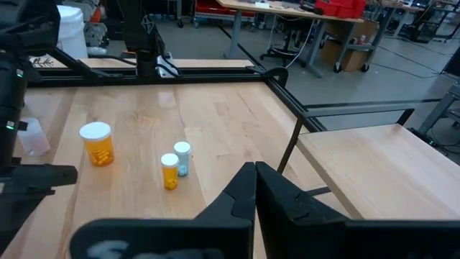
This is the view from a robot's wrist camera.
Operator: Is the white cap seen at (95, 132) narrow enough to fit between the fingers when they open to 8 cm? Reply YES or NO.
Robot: YES.
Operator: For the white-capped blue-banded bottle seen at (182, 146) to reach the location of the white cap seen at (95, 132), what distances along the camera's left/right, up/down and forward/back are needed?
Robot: Left 13.9 cm / up 2.3 cm / back 0.9 cm.
